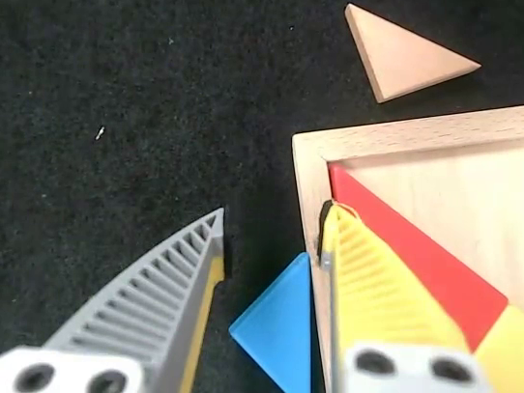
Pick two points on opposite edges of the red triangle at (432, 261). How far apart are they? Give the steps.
Real size ≈ 5.6 cm
Endpoints: (364, 186), (490, 325)
Size in pixels = √((490 − 364)² + (325 − 186)²) = 188 px
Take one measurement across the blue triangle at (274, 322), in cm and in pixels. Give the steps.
Real size ≈ 2.3 cm
Endpoints: (234, 322), (309, 322)
Size in pixels = 309 − 234 = 75 px
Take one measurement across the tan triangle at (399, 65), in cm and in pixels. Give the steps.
Real size ≈ 2.5 cm
Endpoints: (383, 100), (414, 34)
Size in pixels = √((414 − 383)² + (100 − 34)²) = 73 px
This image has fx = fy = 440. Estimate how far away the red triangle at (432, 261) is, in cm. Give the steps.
Depth = focal length × real size ÷ size in pixels = 440 × 5.6 ÷ 188 = 13.1 cm
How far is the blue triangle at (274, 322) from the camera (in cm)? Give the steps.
Depth = focal length × real size ÷ size in pixels = 440 × 2.3 ÷ 75 = 13.5 cm
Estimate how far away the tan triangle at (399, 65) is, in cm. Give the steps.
Depth = focal length × real size ÷ size in pixels = 440 × 2.5 ÷ 73 = 15.1 cm
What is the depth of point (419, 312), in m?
0.088
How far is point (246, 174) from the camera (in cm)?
14.9
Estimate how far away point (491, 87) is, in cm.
15.3
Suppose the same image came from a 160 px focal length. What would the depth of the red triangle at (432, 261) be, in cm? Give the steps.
Depth = focal length × real size ÷ size in pixels = 160 × 5.6 ÷ 188 = 4.8 cm
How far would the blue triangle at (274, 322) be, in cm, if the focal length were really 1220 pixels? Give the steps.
Depth = focal length × real size ÷ size in pixels = 1220 × 2.3 ÷ 75 = 37.4 cm
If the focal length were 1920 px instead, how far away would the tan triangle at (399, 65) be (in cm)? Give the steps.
Depth = focal length × real size ÷ size in pixels = 1920 × 2.5 ÷ 73 = 65.8 cm
